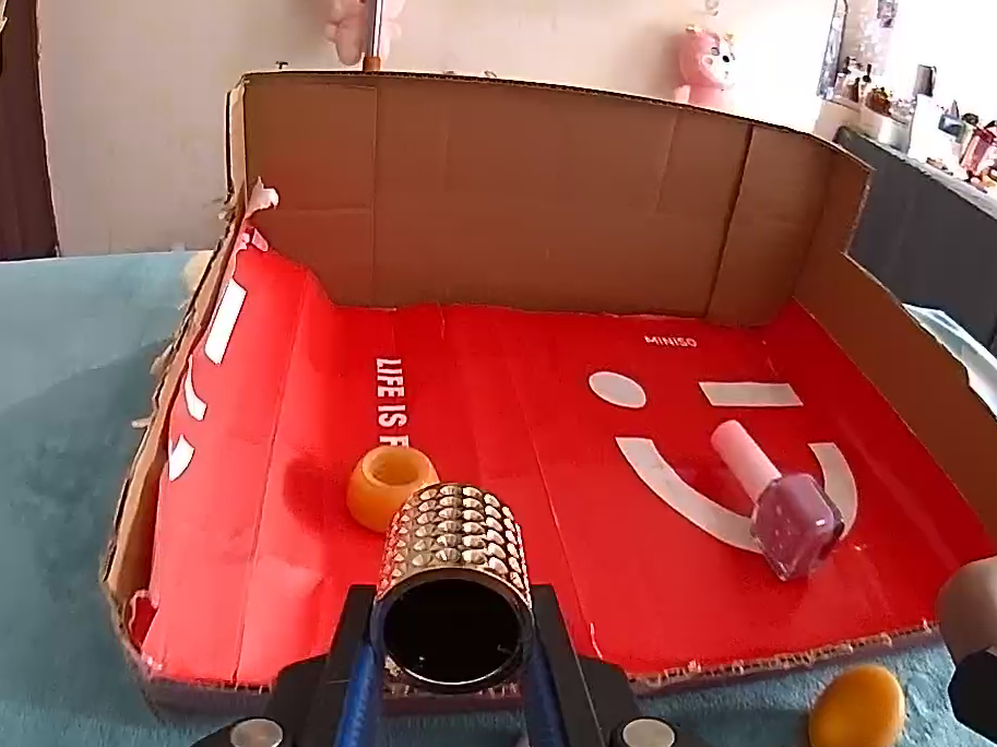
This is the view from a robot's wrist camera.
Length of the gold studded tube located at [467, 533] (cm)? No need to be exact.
It's about 4 centimeters long.
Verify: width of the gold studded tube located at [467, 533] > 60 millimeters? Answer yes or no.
No
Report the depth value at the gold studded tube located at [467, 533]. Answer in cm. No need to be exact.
I'd estimate 11 centimeters.
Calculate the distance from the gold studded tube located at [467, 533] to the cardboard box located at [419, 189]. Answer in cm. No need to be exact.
approx 28 centimeters
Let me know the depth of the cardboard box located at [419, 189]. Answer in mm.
Looks like 348 millimeters.
